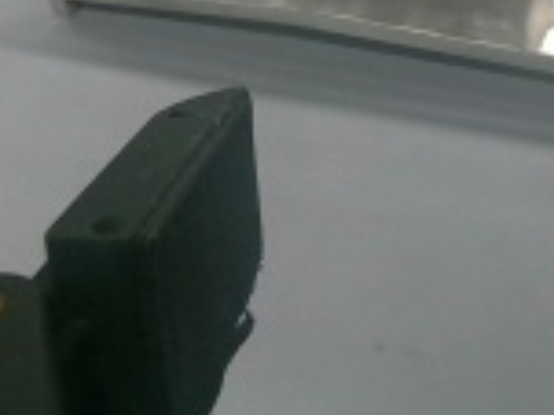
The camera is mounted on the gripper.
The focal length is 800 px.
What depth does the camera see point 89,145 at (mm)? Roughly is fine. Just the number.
221
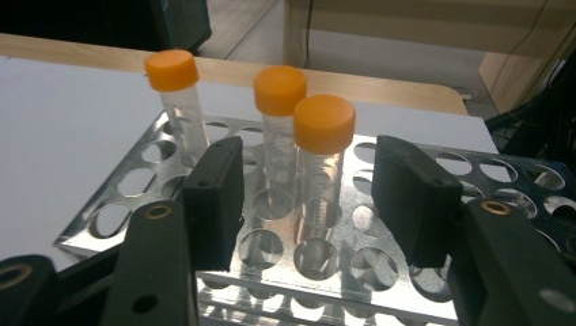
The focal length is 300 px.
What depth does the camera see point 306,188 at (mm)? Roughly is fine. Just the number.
119
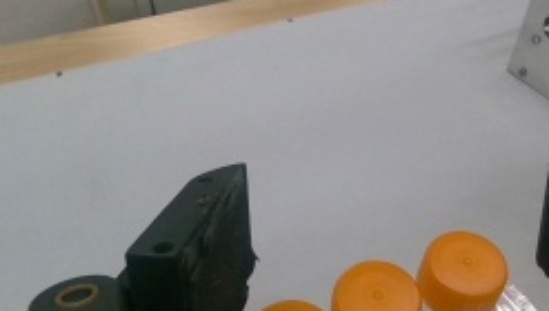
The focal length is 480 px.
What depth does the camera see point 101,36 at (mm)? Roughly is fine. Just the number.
480
